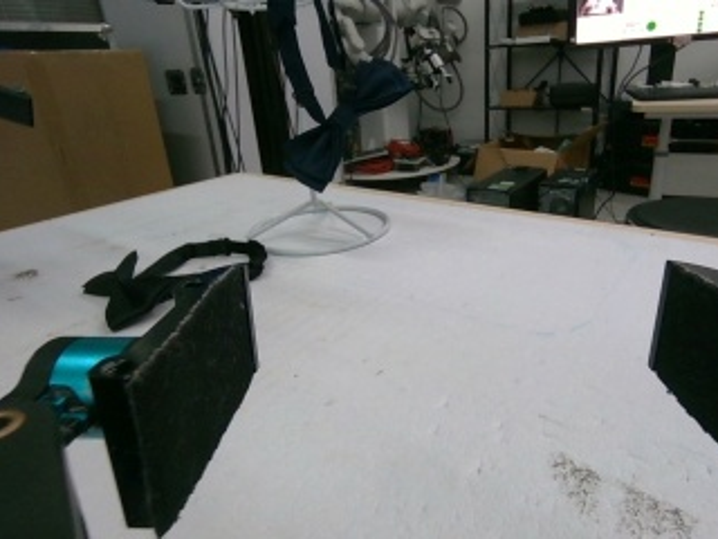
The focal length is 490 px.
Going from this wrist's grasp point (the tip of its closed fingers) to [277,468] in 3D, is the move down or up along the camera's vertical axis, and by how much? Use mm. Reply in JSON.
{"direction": "down", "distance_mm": 76}

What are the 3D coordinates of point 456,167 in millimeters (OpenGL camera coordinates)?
(658, 684, -3225)

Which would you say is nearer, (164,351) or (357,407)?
(164,351)

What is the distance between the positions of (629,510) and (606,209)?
8.194ft

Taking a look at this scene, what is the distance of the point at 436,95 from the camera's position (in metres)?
3.421

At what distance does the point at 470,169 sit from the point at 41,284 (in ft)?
10.025

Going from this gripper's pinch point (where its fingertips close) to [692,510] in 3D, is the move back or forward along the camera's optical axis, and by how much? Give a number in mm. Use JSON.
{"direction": "forward", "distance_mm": 51}

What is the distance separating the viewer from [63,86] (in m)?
1.741

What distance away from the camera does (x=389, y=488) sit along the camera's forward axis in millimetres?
189

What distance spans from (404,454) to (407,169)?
2881mm

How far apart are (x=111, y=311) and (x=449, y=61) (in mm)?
3206

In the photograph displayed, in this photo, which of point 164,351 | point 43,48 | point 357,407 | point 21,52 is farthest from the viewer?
point 43,48

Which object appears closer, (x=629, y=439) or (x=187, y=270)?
(x=629, y=439)

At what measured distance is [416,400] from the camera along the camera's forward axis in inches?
9.27

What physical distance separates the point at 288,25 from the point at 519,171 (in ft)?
5.434

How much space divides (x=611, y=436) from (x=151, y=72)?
251.9 centimetres

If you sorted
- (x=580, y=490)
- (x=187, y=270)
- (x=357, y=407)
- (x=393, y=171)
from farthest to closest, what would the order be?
(x=393, y=171)
(x=187, y=270)
(x=357, y=407)
(x=580, y=490)

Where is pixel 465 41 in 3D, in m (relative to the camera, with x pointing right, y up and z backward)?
(0.713, 1.517, -3.184)

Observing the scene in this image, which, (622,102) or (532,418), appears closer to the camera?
(532,418)

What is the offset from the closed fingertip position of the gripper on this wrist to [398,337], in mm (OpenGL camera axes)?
(5, -34, -179)

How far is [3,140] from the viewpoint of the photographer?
5.416ft

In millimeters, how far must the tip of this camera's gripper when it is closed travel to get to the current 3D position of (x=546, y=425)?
133

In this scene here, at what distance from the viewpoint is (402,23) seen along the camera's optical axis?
3.017m

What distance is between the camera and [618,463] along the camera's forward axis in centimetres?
18.6

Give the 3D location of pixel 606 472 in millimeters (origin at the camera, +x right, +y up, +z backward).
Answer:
(97, -79, -182)

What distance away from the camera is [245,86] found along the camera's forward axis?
157.7 cm

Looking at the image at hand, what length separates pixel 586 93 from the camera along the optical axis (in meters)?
2.649
